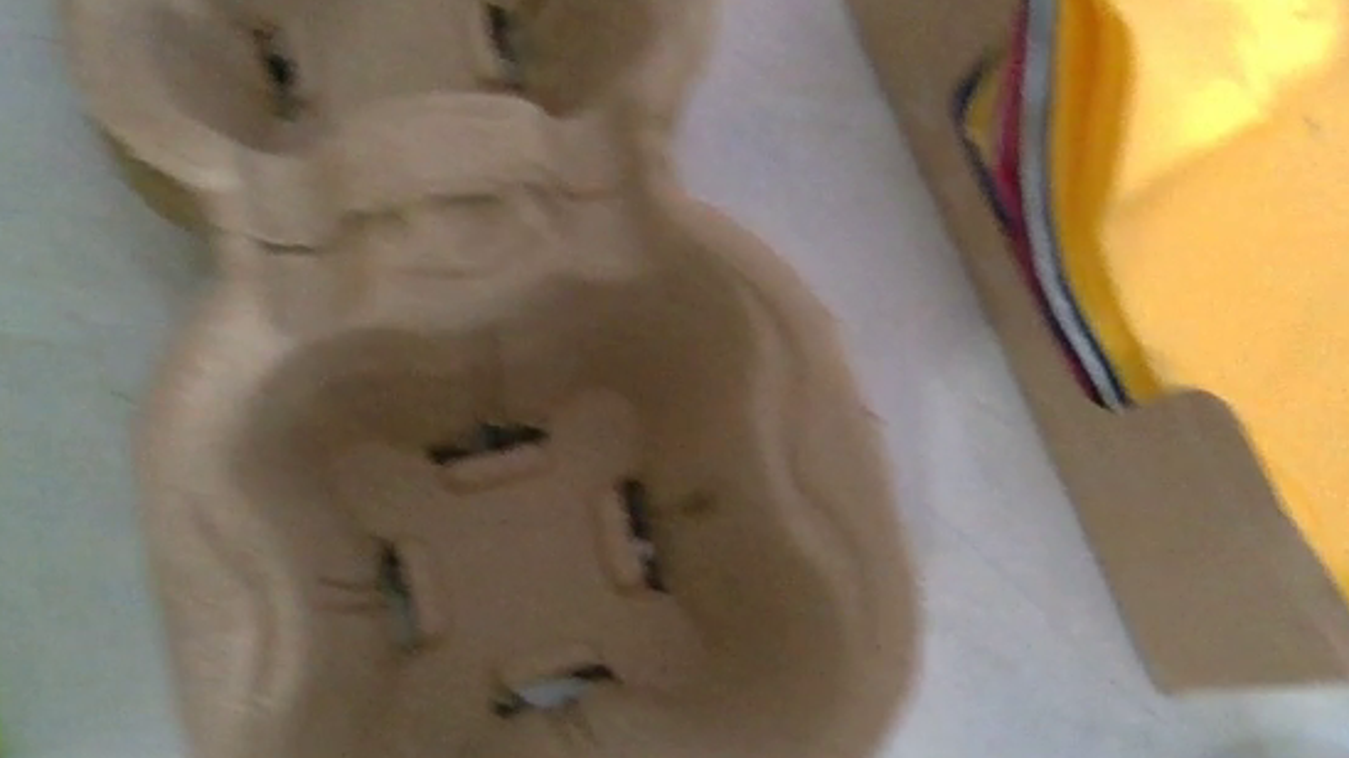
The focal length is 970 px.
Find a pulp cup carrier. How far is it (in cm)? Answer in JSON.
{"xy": [530, 532], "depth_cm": 17.6}
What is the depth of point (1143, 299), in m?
0.202
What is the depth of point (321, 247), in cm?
14.5
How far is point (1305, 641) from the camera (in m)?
0.177
